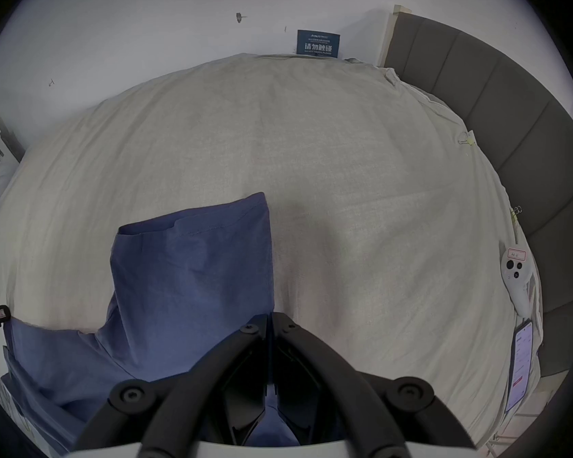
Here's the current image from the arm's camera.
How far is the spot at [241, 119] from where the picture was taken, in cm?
27.3 cm
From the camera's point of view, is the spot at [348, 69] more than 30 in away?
No
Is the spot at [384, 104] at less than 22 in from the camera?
Yes
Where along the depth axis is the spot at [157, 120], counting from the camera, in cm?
28.4 cm
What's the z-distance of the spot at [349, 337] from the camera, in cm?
14.8 cm
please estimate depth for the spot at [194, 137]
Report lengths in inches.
9.9 in
